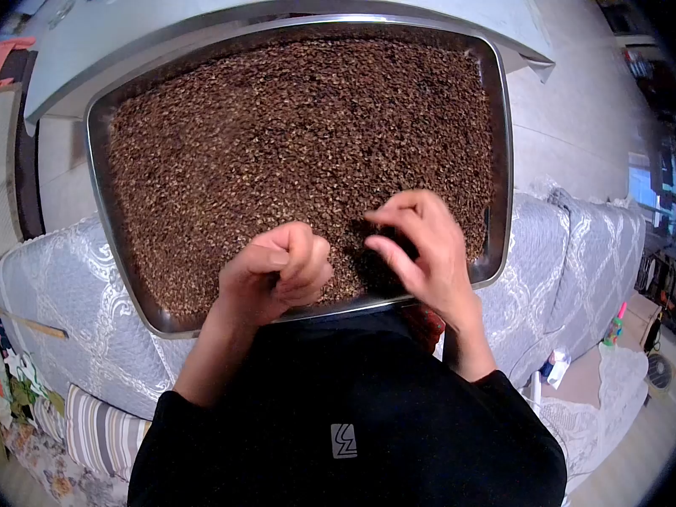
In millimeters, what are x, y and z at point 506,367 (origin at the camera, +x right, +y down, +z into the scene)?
(500, 327, 593)

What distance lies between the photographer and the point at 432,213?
0.245 meters

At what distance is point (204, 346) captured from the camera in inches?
10.25

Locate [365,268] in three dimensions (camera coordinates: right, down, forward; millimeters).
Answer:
(39, 22, 370)

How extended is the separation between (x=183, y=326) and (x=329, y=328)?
0.810 feet

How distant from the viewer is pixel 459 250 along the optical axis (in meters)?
0.249

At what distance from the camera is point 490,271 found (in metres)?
0.368

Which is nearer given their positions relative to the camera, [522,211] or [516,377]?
[522,211]

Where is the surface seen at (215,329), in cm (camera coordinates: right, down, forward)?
(-13.4, 8.3, 25.5)

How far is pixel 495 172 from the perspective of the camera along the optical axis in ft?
1.092

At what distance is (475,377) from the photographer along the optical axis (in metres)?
0.289

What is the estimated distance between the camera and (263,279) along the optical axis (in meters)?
0.221

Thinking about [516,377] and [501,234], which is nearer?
[501,234]

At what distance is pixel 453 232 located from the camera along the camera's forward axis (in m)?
0.248

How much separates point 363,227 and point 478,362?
0.235m

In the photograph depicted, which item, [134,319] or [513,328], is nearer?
[134,319]

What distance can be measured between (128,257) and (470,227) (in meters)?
0.532

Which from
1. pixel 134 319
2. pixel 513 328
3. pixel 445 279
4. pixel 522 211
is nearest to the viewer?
pixel 445 279

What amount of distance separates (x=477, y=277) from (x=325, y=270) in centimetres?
27.9

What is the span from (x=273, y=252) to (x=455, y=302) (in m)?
0.187

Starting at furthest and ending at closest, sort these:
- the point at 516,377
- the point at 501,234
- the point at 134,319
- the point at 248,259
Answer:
the point at 516,377 → the point at 134,319 → the point at 501,234 → the point at 248,259

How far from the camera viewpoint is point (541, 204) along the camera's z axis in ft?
1.680

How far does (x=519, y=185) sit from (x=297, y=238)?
3.018 ft
